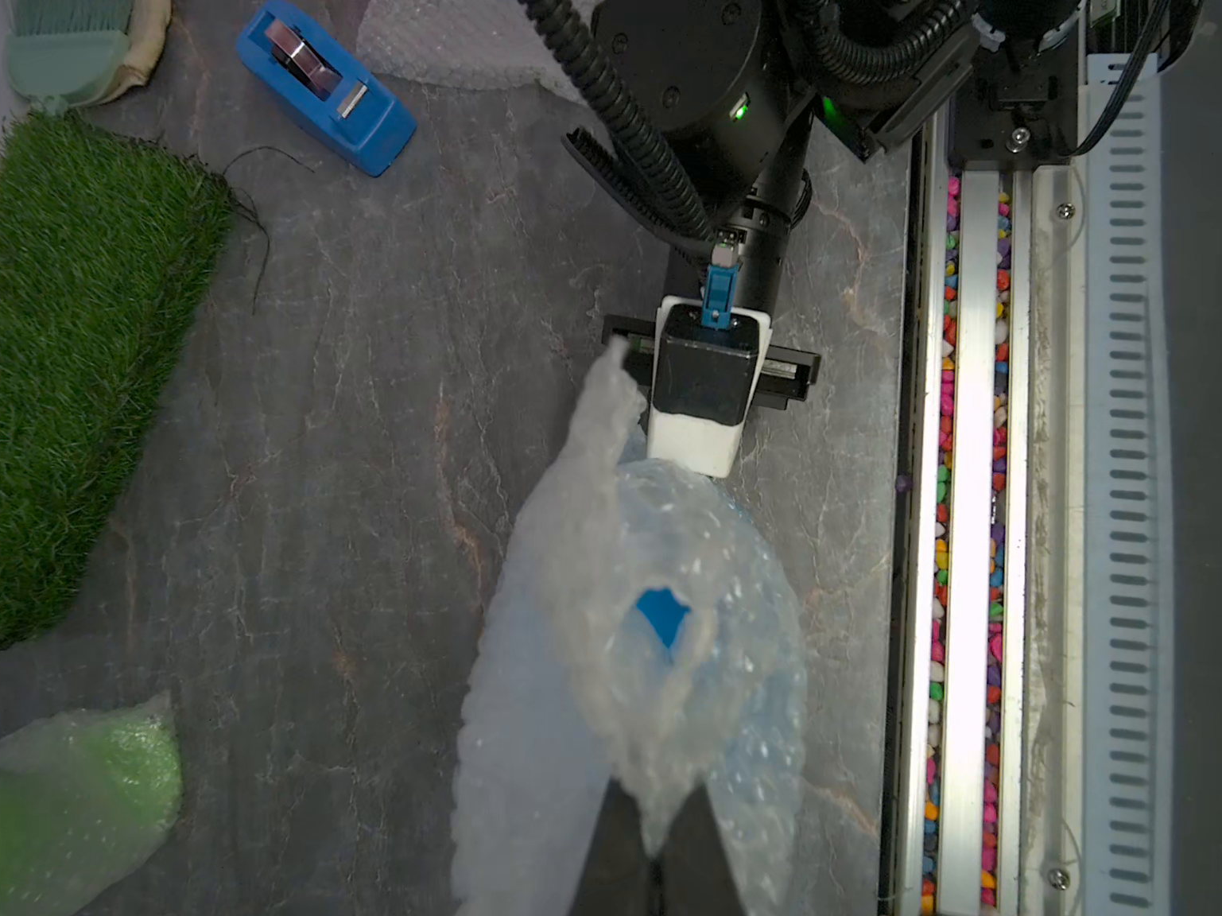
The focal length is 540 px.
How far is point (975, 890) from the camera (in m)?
0.288
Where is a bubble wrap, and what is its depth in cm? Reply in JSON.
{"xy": [9, 826], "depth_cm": 26.0}
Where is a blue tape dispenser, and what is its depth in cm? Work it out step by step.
Position in the image: (337, 101)
Edge pixels: (294, 120), (352, 57)
Span in pixels = sqrt((352 - 294)^2 + (120 - 57)^2) = 86 px
Real span: about 5.7 cm
Depth = focal length * real span / span in pixels = 540 * 5.7 / 86 = 35.8 cm
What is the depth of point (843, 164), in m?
0.346
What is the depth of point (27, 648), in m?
0.394
